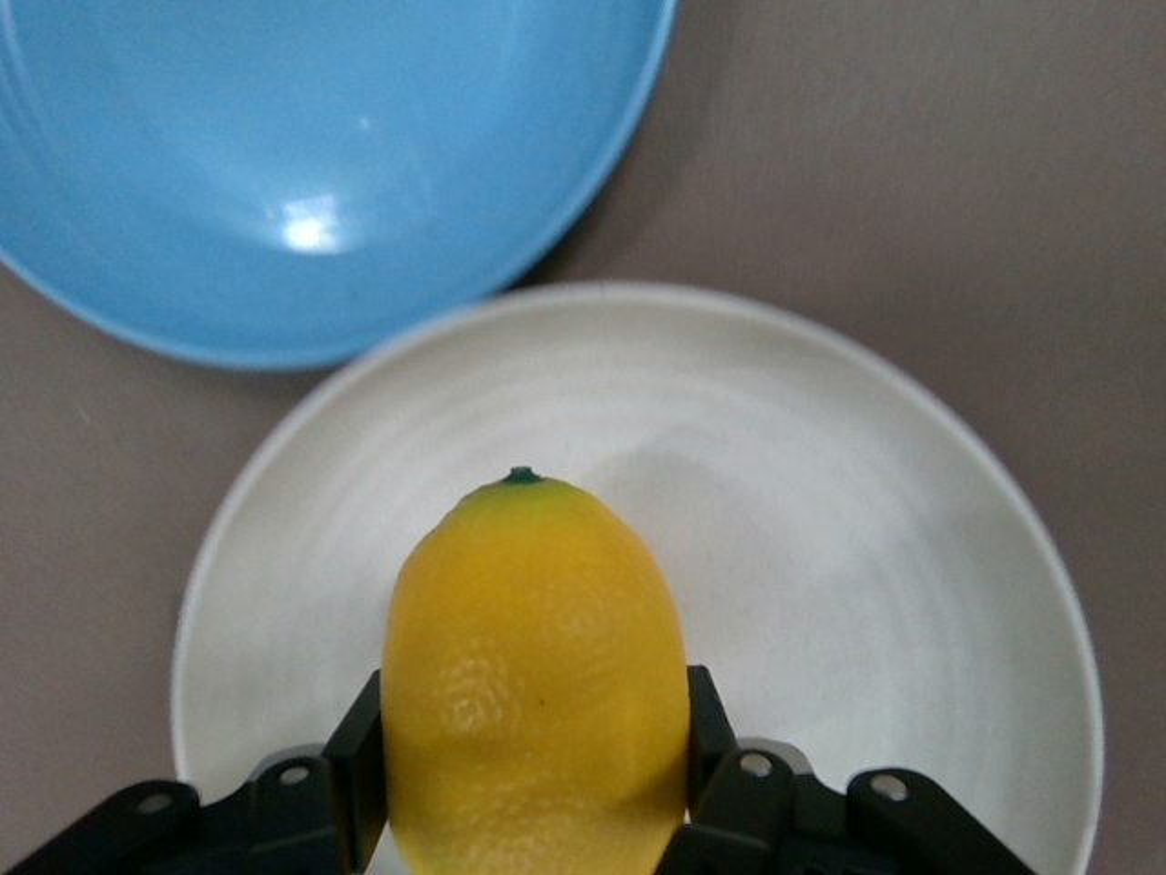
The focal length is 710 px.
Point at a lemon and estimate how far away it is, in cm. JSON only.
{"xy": [536, 684], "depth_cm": 11.5}
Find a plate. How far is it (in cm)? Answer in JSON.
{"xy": [871, 587], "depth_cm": 17.5}
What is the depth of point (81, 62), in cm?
18.0
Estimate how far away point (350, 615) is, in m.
0.187
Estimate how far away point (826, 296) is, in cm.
18.4
